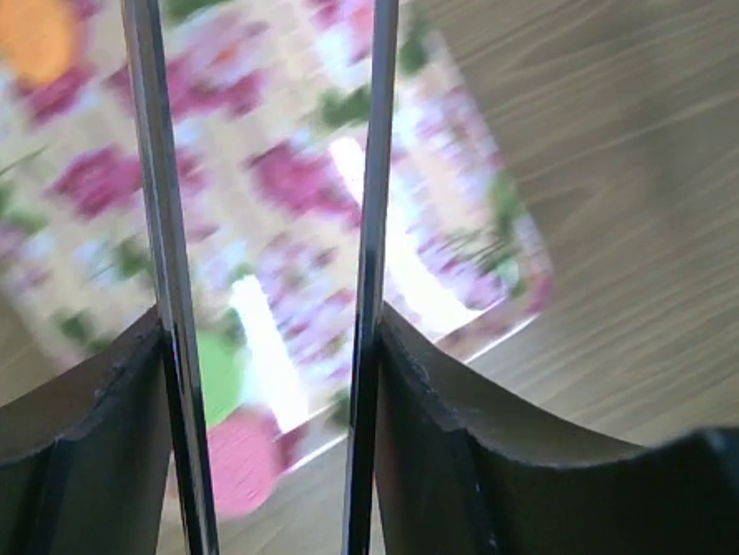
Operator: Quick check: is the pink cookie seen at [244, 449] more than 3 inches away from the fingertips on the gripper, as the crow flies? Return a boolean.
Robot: true
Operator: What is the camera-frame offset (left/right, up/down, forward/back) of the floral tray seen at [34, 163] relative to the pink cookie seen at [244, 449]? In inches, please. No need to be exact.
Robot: 4 inches to the left, 5 inches up, 1 inch back
